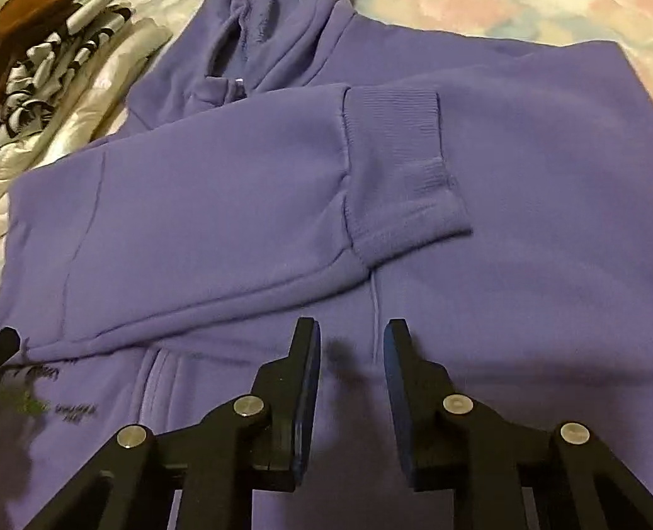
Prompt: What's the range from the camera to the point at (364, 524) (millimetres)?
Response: Roughly 118mm

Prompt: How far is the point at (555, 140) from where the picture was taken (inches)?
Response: Roughly 6.5in

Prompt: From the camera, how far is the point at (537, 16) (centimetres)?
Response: Roughly 23.4cm

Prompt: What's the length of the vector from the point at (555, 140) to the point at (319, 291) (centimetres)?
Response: Roughly 13.8cm

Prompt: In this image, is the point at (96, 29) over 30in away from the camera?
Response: Nope

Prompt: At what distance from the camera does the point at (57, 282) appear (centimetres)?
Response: Roughly 23.5cm

